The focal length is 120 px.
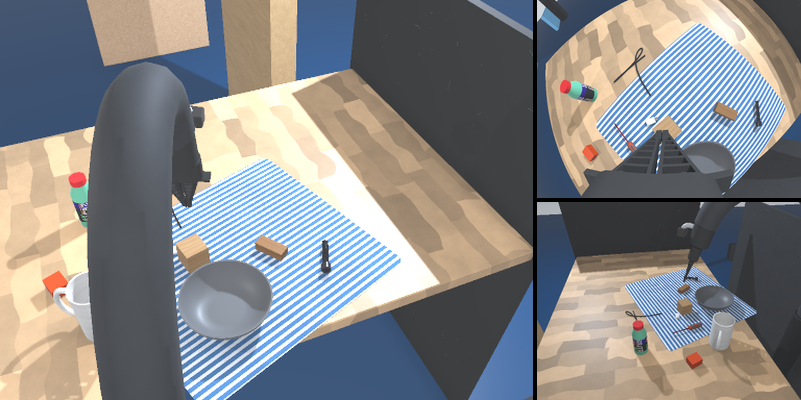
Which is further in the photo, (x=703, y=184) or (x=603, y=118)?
(x=603, y=118)

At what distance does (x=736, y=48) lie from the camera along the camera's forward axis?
30.4cm

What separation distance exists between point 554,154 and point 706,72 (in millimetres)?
1906

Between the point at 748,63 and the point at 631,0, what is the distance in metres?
0.49

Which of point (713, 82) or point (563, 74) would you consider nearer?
point (713, 82)

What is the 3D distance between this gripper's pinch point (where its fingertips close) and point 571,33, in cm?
207.1

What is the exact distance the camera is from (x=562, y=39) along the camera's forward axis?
1.23 meters

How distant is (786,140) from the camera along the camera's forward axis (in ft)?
1.67

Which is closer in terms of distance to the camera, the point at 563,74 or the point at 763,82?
the point at 763,82

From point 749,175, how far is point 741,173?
43.4 cm

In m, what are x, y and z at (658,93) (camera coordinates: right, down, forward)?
(-0.026, -0.015, 0.299)

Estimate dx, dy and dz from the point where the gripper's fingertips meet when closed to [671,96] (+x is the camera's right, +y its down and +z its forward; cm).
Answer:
(1.4, -4.8, 14.5)

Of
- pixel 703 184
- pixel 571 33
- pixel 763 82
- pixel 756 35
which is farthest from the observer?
pixel 571 33

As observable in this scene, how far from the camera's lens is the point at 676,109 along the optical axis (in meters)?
0.29

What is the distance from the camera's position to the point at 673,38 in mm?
321

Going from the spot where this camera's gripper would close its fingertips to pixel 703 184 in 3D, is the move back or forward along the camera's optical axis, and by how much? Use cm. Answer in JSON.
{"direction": "back", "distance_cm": 10.8}

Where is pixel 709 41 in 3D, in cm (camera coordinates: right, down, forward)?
(11.5, -16.6, 31.1)

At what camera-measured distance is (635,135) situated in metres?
0.29

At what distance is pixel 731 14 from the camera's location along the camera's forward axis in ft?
1.07

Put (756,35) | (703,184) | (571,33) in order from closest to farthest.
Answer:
(703,184) → (756,35) → (571,33)

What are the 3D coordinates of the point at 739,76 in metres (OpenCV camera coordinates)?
(0.192, -0.061, 0.291)

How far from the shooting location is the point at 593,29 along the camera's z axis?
1.170 ft

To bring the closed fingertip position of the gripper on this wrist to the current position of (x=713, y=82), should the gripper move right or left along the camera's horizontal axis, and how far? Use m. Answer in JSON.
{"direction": "right", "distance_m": 0.120}

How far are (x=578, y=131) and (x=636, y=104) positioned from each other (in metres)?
0.22

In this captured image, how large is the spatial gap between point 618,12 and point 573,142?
1.633 feet

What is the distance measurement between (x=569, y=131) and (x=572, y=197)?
1.63 meters

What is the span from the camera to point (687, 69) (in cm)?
30.3
